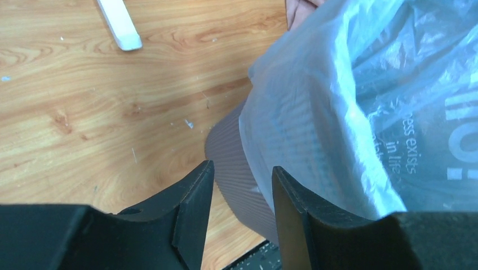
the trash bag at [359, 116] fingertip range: 7.1 cm
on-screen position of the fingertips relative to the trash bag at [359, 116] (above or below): below
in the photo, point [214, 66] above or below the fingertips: above
